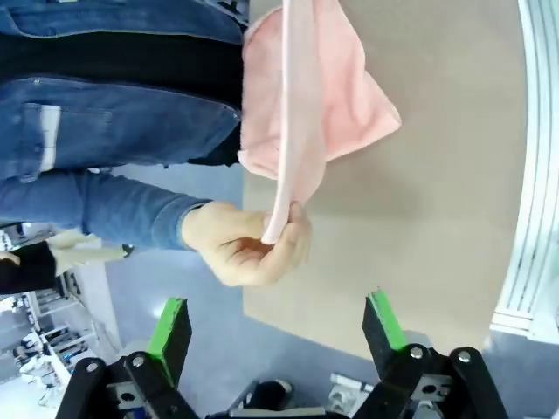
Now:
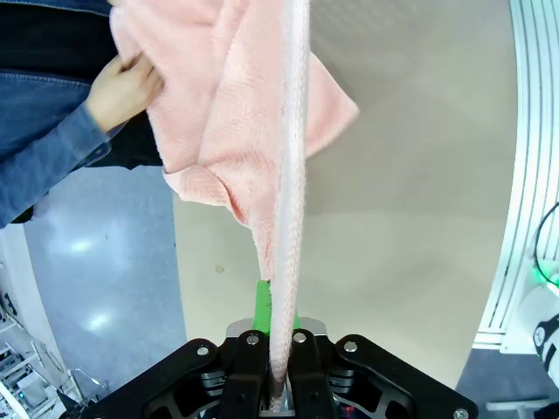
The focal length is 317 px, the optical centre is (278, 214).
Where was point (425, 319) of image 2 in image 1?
[450, 284]
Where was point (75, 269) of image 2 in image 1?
[145, 253]
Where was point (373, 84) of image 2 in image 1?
[404, 76]
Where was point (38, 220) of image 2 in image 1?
hidden
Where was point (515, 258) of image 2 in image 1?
[542, 242]
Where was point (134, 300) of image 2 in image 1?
[199, 285]
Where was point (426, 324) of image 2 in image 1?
[451, 289]
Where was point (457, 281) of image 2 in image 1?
[478, 249]
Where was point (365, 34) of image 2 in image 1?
[397, 36]
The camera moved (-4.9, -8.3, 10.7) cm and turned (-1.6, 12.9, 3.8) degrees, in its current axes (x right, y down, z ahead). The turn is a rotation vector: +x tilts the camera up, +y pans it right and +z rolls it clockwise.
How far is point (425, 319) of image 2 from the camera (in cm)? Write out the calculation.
In image 1: (450, 284)
Lens distortion: too large to triangulate
Estimated depth ~ 48.8 cm
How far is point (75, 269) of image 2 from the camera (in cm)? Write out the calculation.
In image 1: (145, 253)
Lens distortion: too large to triangulate
Estimated depth ~ 224.3 cm
